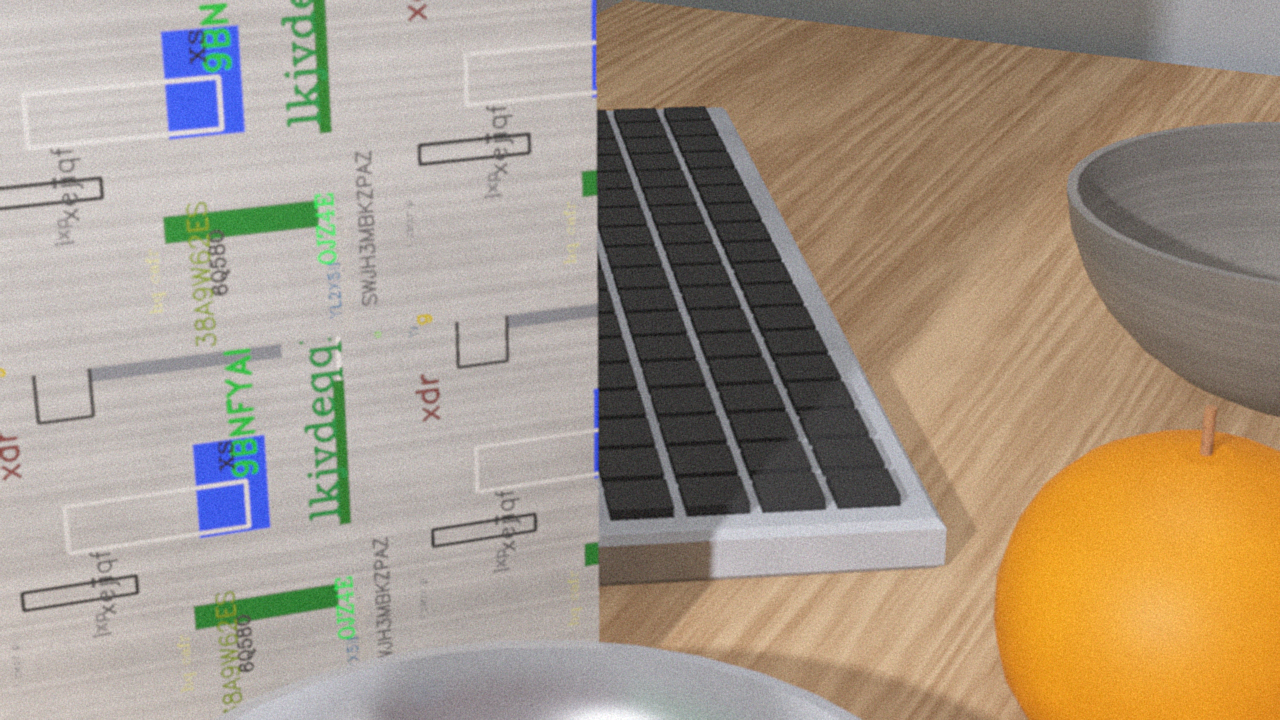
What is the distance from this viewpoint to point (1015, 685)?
49.2cm

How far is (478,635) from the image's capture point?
511 millimetres

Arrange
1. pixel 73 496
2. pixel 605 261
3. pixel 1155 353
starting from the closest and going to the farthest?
pixel 73 496 → pixel 1155 353 → pixel 605 261

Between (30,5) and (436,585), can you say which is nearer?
(30,5)

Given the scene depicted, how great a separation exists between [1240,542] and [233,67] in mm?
213

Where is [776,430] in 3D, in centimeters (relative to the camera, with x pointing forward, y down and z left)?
(63.2, 1.9, -3.6)

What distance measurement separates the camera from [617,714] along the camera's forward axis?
0.475 m

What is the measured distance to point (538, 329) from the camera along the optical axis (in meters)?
0.489

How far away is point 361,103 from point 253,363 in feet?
0.184

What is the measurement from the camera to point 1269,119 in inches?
37.40

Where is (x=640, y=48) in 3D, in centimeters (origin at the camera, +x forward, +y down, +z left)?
(104.6, -13.6, 0.0)

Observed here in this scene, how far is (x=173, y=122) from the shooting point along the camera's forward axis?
17.62 inches

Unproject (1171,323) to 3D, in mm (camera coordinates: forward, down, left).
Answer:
(653, -10, -145)

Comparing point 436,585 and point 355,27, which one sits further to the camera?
point 436,585

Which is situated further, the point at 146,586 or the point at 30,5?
the point at 146,586

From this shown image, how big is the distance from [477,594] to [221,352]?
80 mm

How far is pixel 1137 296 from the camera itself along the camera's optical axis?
65.9 centimetres

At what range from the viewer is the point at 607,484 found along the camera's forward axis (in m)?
0.601

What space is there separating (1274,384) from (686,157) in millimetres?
266

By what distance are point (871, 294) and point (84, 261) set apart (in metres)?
0.367

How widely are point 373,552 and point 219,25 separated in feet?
0.383

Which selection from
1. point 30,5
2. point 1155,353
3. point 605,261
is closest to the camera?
point 30,5

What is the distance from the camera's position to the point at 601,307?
714 millimetres
